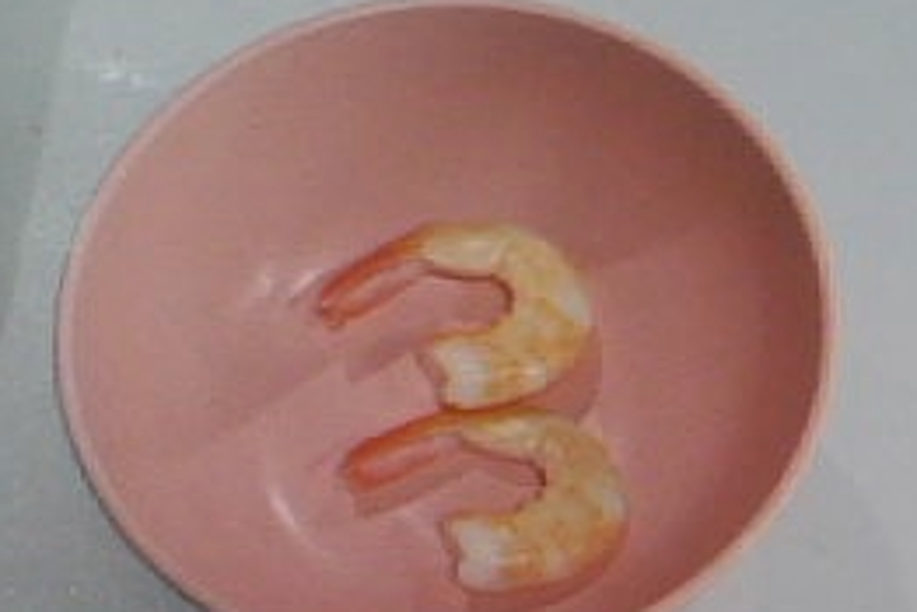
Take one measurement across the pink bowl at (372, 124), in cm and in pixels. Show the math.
True span ≈ 13.3 cm
Opposite edges: (114, 171), (778, 503)
Span in pixels = √((778 − 114)² + (503 − 171)²) = 742 px
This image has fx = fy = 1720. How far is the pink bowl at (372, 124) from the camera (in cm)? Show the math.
Depth = focal length × true span ÷ span in pixels = 1720 × 13.3 ÷ 742 = 30.8 cm
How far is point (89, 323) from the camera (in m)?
0.301
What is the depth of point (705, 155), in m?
0.326
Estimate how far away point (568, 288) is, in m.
0.351
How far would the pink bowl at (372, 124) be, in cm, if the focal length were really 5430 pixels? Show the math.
Depth = focal length × true span ÷ span in pixels = 5430 × 13.3 ÷ 742 = 97.3 cm
